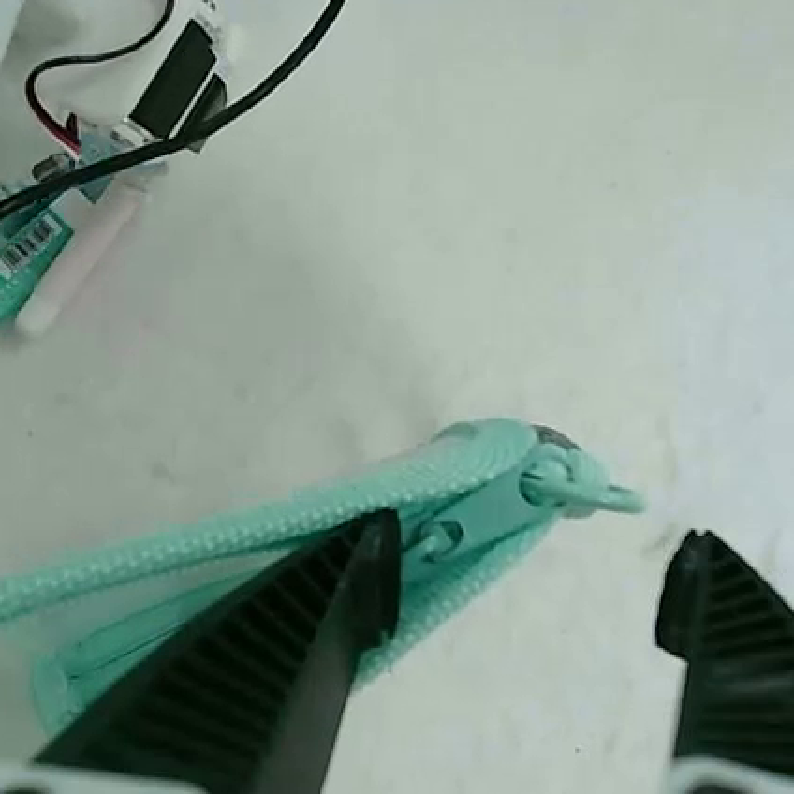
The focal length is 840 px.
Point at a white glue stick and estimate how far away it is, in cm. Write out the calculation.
Location: (122, 201)
Edge pixels: (23, 333), (132, 187)
Apparent size = sqrt((132 - 23)^2 + (333 - 187)^2) = 182 px
Physical size: about 6.6 cm
Depth = focal length * physical size / apparent size = 840 * 6.6 / 182 = 30.5 cm
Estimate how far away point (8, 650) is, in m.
0.291
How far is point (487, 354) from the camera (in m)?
0.317
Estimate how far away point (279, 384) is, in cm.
31.1
